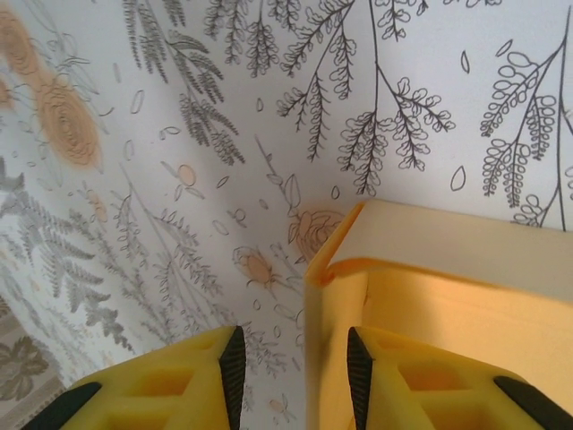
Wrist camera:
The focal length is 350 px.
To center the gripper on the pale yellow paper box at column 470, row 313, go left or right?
right

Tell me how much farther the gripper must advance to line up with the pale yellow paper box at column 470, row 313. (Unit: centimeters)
1.4

